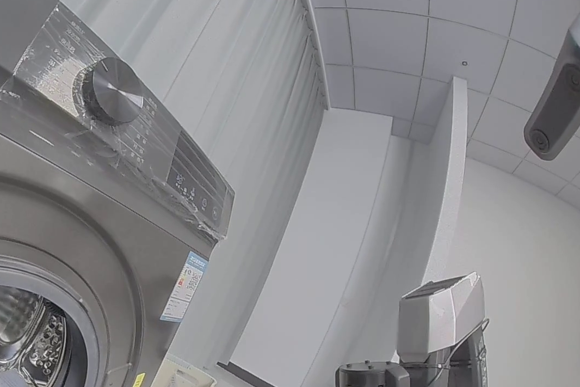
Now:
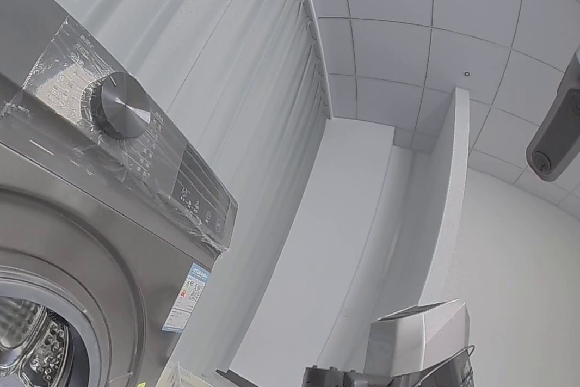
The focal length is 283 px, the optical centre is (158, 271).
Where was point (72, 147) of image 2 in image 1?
[65, 133]
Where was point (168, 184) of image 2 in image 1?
[162, 170]
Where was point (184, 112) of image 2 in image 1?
[180, 103]
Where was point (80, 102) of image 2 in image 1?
[71, 88]
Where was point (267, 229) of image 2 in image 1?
[266, 220]
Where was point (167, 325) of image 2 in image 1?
[165, 315]
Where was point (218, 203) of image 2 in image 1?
[214, 190]
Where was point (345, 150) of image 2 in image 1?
[343, 140]
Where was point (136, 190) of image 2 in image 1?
[130, 177]
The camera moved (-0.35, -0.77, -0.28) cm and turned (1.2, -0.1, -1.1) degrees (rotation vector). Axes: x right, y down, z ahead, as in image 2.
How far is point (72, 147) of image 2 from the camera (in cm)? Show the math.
In image 1: (65, 133)
Lens distortion: too large to triangulate
Estimated depth ≈ 21.4 cm
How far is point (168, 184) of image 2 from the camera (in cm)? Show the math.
In image 1: (162, 170)
Lens distortion: small
Corrected for the turn = (162, 170) rotated by (-1.2, 0.1, 1.1) degrees = (164, 177)
Disparity in y = 177 - 184 = -7 px, too small to triangulate
Estimated depth ≈ 30.7 cm
